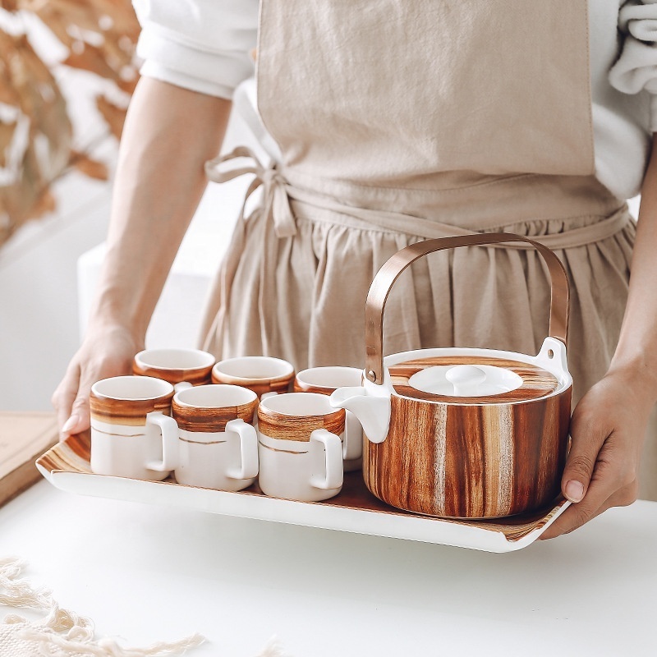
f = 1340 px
Of the point at (x=466, y=132) and the teapot lid, which is a longer way from the camera? Reply in plain English. -> From the camera's viewpoint, the farther of the point at (x=466, y=132) and the teapot lid is the point at (x=466, y=132).
Of the apron tie bow and the teapot, which is a longer way from the camera? Reply in plain English. -> From the camera's viewpoint, the farther of the apron tie bow and the teapot is the apron tie bow.
Of the tea cup at (x=300, y=447) and the point at (x=356, y=140), which is a longer way from the camera? Reply in plain English. -> From the camera's viewpoint, the farther of the tea cup at (x=300, y=447) and the point at (x=356, y=140) is the point at (x=356, y=140).
Of the ceramic tray and the point at (x=426, y=307), which is a longer way from the camera? Reply in plain English. -> From the camera's viewpoint, the farther of the ceramic tray and the point at (x=426, y=307) is the point at (x=426, y=307).
How far is the ceramic tray at (x=311, y=515) to the teapot at (x=463, y=408)? Reply in plain English. -> Going straight from the ceramic tray at (x=311, y=515) to the teapot at (x=463, y=408) covers 14.2 cm.
If I'm looking through this camera, how far away is the point at (x=414, y=420)? Reply in plain English. -> In camera coordinates, the point at (x=414, y=420) has a depth of 94.4 cm.
Distance between the apron tie bow at (x=260, y=180) and the tea cup at (x=300, y=447) please
Reply in plain English. -> Measured in 3D, the distance from the apron tie bow at (x=260, y=180) to the tea cup at (x=300, y=447) is 41.5 cm.
